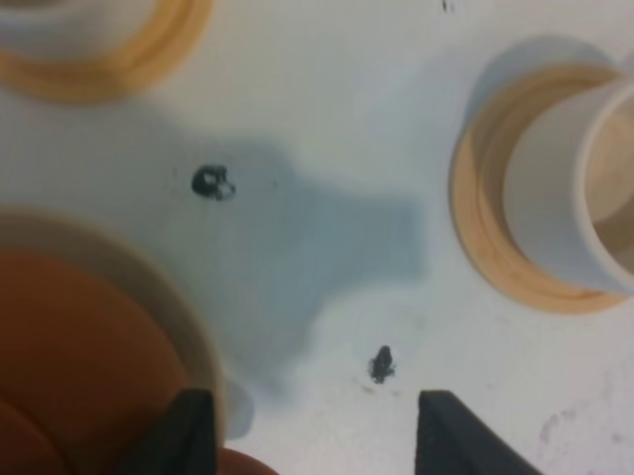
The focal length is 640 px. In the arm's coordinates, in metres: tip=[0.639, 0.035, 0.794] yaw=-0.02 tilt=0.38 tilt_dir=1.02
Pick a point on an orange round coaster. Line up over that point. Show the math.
Orange round coaster: at (488, 142)
Going straight down, the gripper lands at: (275, 347)
Gap right in the image: about 0.060 m
Gap up in the image: about 0.057 m
Image right, in the arm's axes = (cos(yaw), sin(yaw)) = (cos(-0.02), sin(-0.02)) = (1.000, -0.020)
Image up, in the arm's axes = (-sin(yaw), cos(yaw)) = (0.020, 1.000)
Move = gap right * image right + gap up * image up = 0.060 * (1.000, -0.020) + 0.057 * (0.020, 1.000) = (0.061, 0.056) m
Goal = tip + move = (0.639, 0.035) + (0.061, 0.056) = (0.700, 0.091) m
Length of the move = sqrt(0.061^2 + 0.056^2) = 0.083 m
Lined up before moving (within 0.02 m)? 0.083 >= 0.02, so no
